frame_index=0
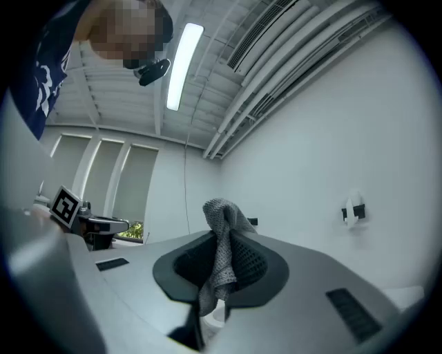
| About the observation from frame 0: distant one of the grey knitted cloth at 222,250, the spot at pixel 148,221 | spot at pixel 148,221 |
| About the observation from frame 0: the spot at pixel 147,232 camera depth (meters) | 1.68 |
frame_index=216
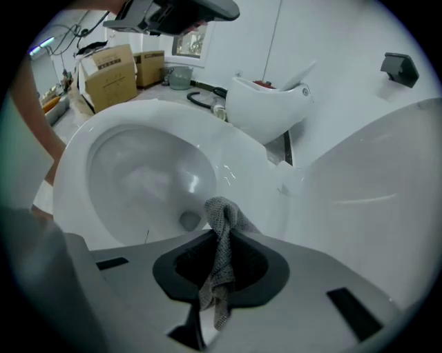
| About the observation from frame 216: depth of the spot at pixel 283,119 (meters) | 0.64 |
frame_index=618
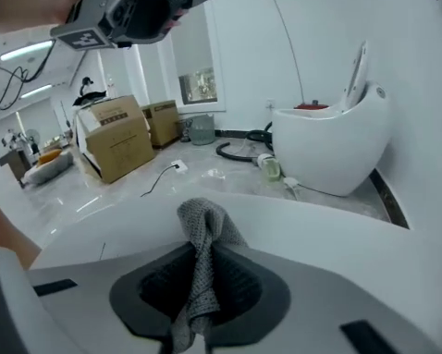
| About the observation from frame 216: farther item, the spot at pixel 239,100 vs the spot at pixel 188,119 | spot at pixel 239,100 |
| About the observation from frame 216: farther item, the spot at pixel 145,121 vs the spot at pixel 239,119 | spot at pixel 239,119 |
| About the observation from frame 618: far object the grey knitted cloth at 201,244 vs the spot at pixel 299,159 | spot at pixel 299,159 |
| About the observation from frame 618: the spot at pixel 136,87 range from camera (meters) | 2.24 |
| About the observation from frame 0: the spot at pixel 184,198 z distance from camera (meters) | 2.23 |
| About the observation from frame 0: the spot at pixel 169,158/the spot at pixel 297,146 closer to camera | spot at pixel 297,146 |
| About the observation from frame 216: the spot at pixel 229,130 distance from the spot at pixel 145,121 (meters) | 0.19 |
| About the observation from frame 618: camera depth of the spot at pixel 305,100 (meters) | 1.20 |
